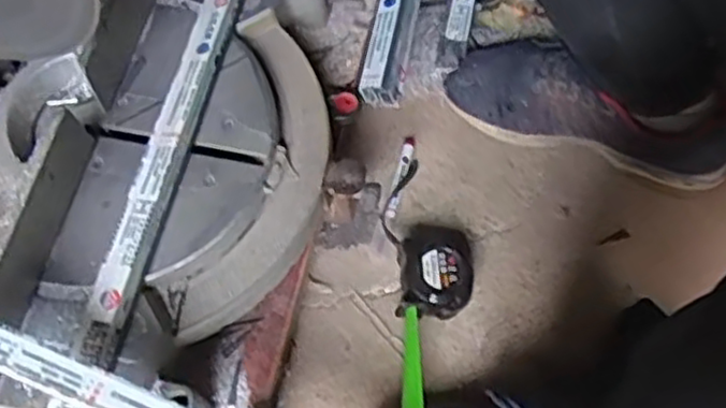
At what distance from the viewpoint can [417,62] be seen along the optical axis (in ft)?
2.638

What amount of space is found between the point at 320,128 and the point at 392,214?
4.48 inches

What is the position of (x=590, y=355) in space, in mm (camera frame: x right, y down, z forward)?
(205, 137, 681)

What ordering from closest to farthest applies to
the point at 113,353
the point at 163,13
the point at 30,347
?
the point at 30,347 → the point at 113,353 → the point at 163,13

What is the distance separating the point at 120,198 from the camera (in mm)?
623

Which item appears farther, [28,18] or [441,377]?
[441,377]

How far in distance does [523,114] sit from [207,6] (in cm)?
31.7

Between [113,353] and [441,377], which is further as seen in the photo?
[441,377]

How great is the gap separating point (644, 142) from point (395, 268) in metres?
0.257

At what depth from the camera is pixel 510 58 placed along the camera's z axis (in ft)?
2.505

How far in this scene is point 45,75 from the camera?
64.7cm

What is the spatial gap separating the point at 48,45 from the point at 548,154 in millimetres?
478

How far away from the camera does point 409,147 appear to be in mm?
763

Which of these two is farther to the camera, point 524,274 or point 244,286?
point 524,274

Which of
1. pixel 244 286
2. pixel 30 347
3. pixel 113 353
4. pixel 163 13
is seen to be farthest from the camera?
pixel 163 13

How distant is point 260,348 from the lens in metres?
0.641

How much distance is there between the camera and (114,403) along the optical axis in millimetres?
491

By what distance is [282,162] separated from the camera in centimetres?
64.3

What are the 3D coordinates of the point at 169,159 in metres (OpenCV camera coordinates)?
(-0.156, -0.036, 0.602)

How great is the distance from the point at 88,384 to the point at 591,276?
0.459 metres

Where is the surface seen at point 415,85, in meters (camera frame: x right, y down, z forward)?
(0.055, -0.126, 0.800)

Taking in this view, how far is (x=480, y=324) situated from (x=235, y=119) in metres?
0.289

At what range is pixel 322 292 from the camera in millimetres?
699
